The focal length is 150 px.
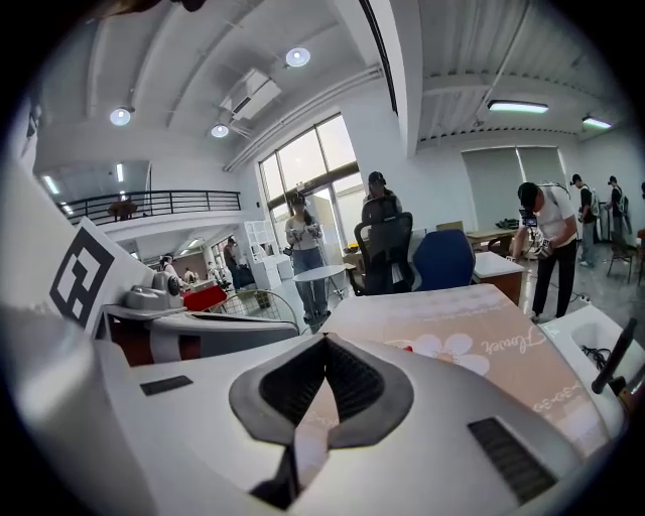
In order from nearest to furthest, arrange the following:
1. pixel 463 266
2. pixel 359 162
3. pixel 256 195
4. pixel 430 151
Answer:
1. pixel 463 266
2. pixel 430 151
3. pixel 359 162
4. pixel 256 195

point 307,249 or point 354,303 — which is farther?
point 307,249

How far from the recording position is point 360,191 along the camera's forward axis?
3.84m

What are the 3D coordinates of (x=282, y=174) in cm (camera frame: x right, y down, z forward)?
(-147.9, -287.8, 468.6)

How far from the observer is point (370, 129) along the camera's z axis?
300.7 cm

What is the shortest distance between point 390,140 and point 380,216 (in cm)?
330.8

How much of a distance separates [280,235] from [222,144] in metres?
4.52

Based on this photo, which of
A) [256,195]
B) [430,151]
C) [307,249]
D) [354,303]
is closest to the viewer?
[354,303]

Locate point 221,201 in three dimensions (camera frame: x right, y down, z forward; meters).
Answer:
(-3.727, -2.070, 4.584)

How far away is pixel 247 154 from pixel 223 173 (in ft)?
3.90

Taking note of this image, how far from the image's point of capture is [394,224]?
3.409 ft

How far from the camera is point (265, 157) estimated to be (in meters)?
4.79

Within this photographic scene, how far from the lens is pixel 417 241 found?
2.99m

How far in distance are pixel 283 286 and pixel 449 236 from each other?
3572 mm

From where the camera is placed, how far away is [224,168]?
4.63 metres

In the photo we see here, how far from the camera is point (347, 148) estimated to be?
362.6 cm

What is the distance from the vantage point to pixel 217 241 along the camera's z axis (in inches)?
217.20

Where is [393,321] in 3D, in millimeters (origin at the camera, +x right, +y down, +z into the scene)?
(205, 191, 422)

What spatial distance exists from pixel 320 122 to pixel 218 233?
542.1 centimetres

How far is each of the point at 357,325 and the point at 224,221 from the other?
5.53 metres

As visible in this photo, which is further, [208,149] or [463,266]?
[208,149]

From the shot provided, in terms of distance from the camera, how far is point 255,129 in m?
4.06

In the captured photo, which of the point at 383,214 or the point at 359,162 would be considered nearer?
the point at 383,214
